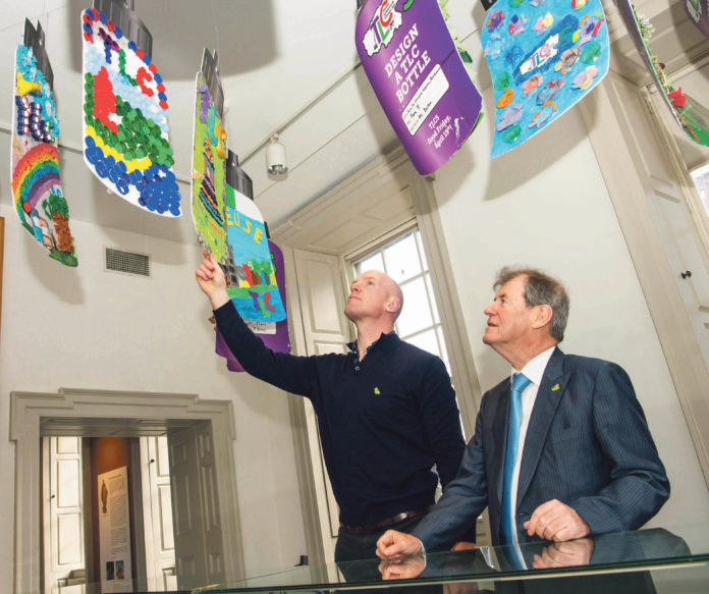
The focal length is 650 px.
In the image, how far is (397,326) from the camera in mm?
5570

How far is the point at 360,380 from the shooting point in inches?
92.7

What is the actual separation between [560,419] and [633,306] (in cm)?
178

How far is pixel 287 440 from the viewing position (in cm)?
549

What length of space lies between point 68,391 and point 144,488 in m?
3.38

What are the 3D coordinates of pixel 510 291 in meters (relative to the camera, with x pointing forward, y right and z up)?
(2.04, 0.49, 0.02)

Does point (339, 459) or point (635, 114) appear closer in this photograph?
point (339, 459)

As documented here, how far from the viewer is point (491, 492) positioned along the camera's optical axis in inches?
69.1

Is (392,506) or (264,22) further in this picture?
(264,22)

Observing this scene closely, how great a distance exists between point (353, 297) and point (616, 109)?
190cm

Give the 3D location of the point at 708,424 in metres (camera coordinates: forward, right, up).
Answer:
(2.85, 1.55, -0.56)

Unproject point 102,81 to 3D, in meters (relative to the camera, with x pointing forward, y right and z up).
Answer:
(2.01, -0.78, 0.67)

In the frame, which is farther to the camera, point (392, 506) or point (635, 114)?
point (635, 114)

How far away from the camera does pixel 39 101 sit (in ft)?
7.18

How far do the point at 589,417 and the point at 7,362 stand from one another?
3851 millimetres

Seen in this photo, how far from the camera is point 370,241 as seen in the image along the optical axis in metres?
5.85

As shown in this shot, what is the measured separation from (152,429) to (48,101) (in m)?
3.38

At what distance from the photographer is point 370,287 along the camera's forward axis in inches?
102

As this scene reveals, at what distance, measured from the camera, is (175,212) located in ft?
6.89

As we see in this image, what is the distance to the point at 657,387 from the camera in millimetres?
3070

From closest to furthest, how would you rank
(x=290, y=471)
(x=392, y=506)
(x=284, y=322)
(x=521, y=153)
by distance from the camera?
(x=392, y=506) < (x=284, y=322) < (x=521, y=153) < (x=290, y=471)

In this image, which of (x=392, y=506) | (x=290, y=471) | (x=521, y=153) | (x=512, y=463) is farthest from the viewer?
(x=290, y=471)

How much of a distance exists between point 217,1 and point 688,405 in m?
2.96
